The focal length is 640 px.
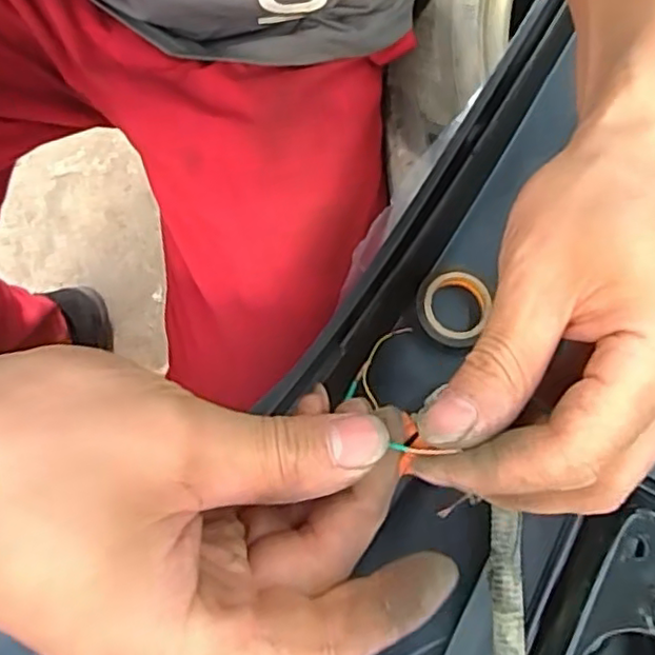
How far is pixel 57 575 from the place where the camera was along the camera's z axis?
162 mm

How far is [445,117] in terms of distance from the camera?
47.3cm

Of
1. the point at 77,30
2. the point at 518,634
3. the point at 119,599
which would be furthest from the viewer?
the point at 77,30

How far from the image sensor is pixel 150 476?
0.567 ft

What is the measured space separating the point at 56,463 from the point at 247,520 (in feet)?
0.231

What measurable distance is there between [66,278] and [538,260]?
723 mm

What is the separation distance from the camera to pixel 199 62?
0.428 meters

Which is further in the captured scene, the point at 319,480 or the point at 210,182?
the point at 210,182

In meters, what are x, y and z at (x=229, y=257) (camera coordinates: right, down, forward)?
(-0.067, -0.050, 0.453)

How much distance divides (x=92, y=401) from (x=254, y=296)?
11.35 inches

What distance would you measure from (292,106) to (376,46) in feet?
0.292

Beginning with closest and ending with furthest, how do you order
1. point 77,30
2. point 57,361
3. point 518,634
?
point 57,361 → point 518,634 → point 77,30

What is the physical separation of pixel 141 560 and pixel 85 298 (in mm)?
657

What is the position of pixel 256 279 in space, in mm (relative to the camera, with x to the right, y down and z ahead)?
(-48, -36, 458)

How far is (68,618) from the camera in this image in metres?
0.162

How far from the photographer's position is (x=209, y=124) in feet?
1.365

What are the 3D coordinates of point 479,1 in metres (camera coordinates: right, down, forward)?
(0.124, -0.267, 0.482)

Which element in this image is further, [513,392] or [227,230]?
[227,230]

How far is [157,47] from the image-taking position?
428 mm

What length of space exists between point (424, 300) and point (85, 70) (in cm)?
26.1

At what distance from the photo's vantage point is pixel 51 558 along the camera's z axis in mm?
163

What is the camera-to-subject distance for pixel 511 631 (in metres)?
0.263
